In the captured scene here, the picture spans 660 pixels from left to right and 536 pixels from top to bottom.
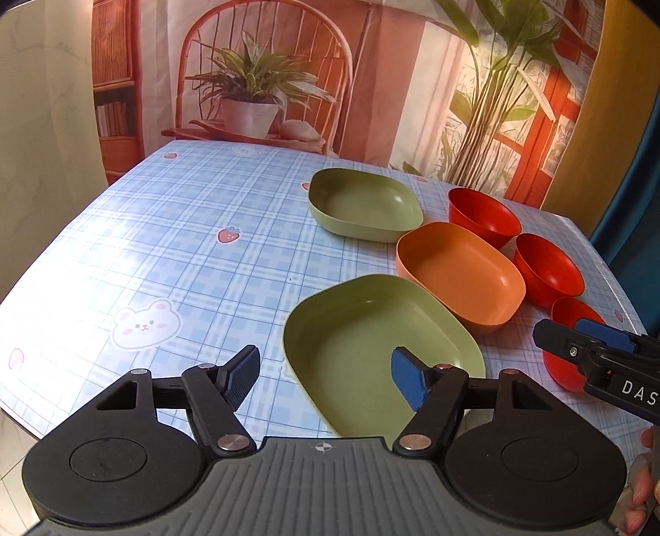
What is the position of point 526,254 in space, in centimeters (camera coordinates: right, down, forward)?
(26.8, -2.3, 33.8)

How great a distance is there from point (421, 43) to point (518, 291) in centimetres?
45.9

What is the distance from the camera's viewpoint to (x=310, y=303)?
8.84 inches

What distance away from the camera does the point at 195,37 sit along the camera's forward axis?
46.5 centimetres

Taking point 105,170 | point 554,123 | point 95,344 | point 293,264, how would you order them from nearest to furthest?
point 95,344
point 293,264
point 554,123
point 105,170

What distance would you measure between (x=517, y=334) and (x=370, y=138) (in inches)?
18.76

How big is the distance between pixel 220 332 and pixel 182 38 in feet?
2.079

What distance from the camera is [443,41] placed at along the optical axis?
410 millimetres

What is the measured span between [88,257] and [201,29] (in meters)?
0.519

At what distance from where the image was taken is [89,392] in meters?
0.170

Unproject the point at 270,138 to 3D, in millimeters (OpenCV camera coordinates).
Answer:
(-109, -286, 614)

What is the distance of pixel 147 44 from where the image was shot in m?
0.469

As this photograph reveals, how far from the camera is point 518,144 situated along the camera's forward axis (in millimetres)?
497

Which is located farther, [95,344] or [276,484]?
[95,344]

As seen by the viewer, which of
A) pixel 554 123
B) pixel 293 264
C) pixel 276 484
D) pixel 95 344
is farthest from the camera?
pixel 554 123

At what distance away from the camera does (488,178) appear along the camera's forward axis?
0.568 metres

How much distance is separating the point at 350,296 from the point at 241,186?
24.0cm

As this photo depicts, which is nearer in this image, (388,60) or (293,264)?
(293,264)

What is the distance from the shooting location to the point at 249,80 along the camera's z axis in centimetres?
52.9

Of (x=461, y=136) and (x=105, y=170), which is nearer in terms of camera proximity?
(x=461, y=136)

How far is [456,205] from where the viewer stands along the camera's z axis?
15.49 inches

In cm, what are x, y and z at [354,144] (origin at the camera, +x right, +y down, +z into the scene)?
(6.9, -26.6, 60.4)

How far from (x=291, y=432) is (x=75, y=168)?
1.070 m
